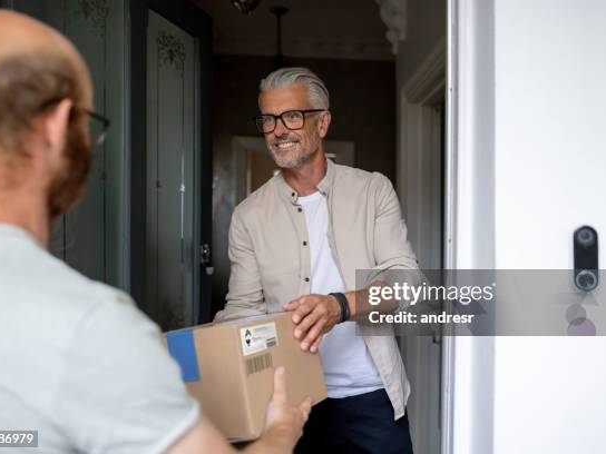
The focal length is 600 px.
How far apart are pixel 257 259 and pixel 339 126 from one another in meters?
3.59

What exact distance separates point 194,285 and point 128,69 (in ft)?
3.54

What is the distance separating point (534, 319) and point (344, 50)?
433 cm

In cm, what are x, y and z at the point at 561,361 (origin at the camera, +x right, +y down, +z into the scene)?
(58, 30, 135)

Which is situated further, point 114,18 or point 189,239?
point 189,239

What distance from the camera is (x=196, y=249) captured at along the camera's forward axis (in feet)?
9.52

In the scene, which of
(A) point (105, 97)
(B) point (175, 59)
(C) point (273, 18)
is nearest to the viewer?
(A) point (105, 97)

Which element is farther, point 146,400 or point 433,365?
point 433,365

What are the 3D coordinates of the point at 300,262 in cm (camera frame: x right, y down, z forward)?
(-1, 11, 184)

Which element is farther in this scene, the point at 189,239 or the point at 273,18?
the point at 273,18

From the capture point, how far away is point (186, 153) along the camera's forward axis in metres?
2.87

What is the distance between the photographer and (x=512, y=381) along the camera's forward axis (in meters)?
1.35

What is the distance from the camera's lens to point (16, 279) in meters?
0.66

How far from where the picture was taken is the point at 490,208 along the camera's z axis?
1.37 meters

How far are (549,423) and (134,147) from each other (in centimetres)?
174

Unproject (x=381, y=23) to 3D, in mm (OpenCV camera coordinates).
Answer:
(631, -1634, 4807)

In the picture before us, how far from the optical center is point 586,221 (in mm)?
1346

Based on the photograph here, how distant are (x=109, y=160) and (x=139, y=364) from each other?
5.90 feet

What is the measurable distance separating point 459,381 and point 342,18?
3.82m

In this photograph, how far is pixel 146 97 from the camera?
2.48m

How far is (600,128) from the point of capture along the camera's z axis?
53.1 inches

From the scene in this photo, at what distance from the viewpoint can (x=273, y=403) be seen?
105 cm

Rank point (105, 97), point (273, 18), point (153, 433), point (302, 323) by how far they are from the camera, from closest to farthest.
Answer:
point (153, 433), point (302, 323), point (105, 97), point (273, 18)
